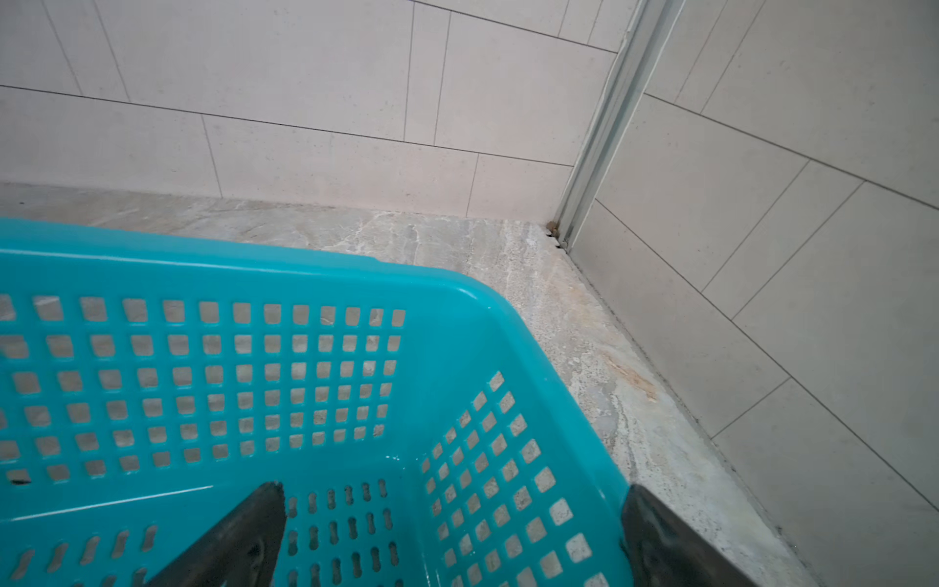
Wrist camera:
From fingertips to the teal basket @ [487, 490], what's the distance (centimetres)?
10.7 centimeters from the fingertips.

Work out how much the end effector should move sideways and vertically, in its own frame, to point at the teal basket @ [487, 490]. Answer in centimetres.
Move the gripper 1.5 centimeters to the right and 8.6 centimeters down.

